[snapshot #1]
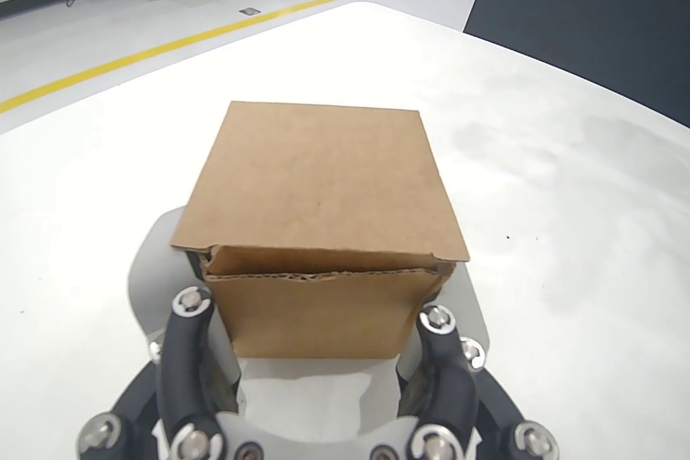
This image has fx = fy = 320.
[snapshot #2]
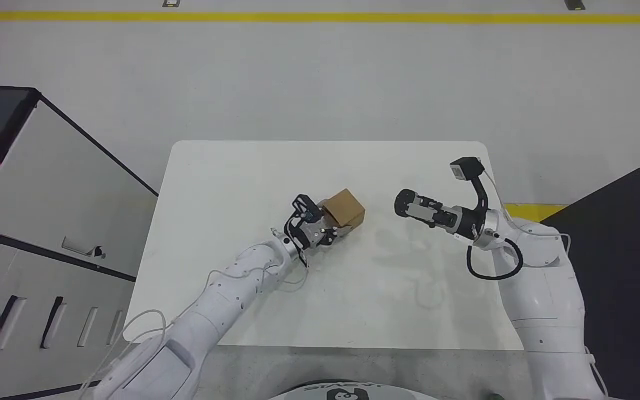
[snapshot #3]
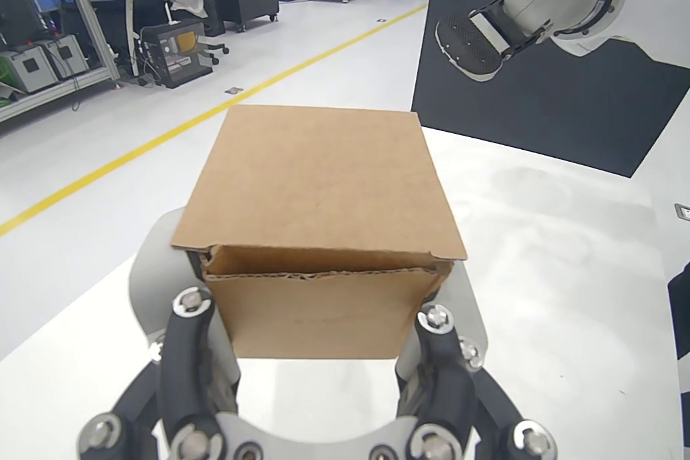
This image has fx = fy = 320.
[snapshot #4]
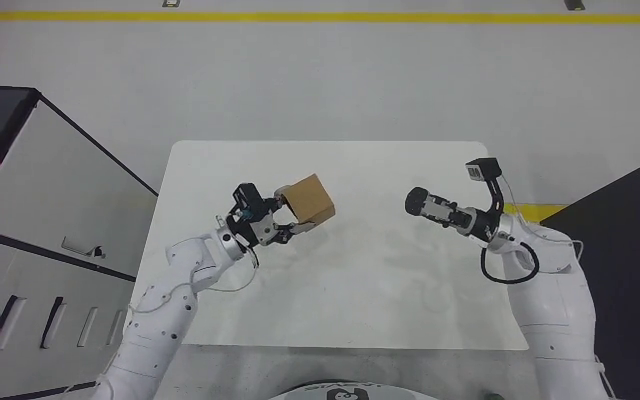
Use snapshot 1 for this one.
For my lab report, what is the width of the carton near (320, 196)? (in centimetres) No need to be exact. 9 cm
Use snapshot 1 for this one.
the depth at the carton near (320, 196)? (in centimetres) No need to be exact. 10 cm
